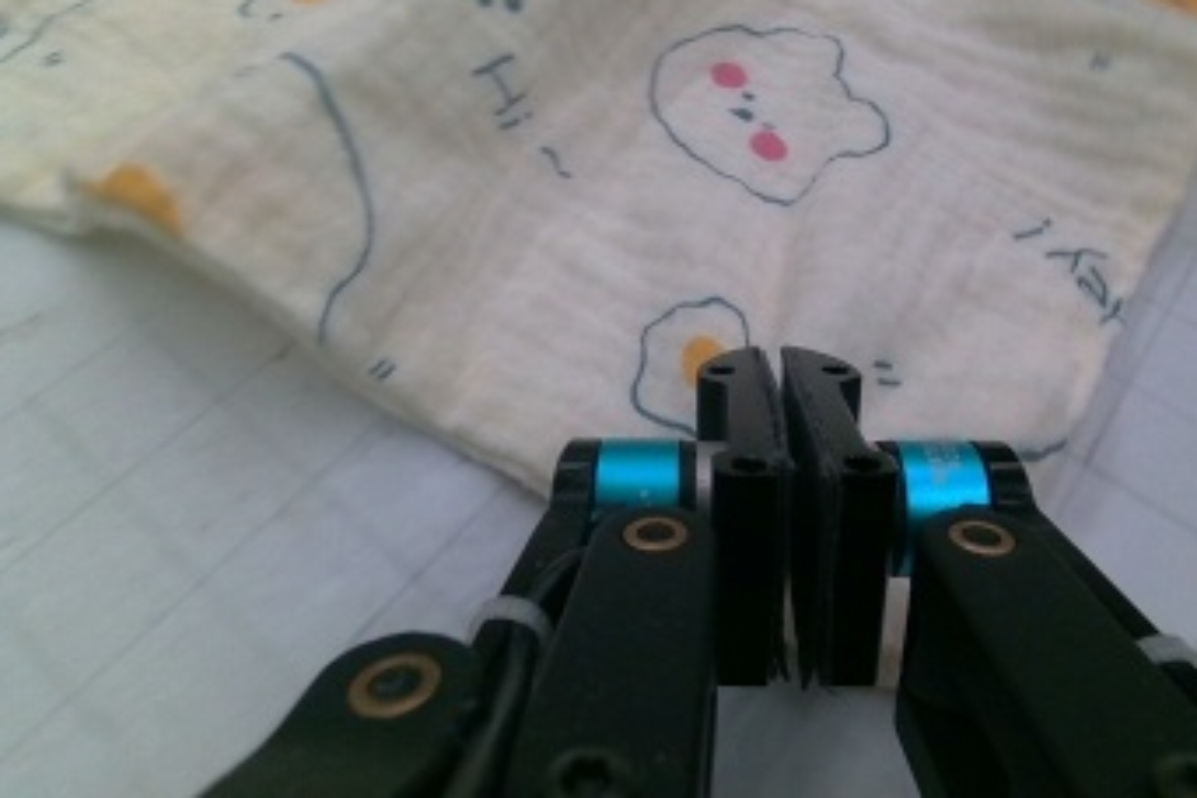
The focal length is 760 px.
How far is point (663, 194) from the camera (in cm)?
15.1
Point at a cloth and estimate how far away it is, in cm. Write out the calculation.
Pixel: (568, 187)
Edges: (47, 225), (1163, 225)
Apparent size = 1163 - 47 = 1116 px
Real size ≈ 21.8 cm
Depth = focal length × real size / apparent size = 760 × 21.8 / 1116 = 14.8 cm
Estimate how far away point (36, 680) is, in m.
0.103
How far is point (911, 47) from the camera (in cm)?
17.5
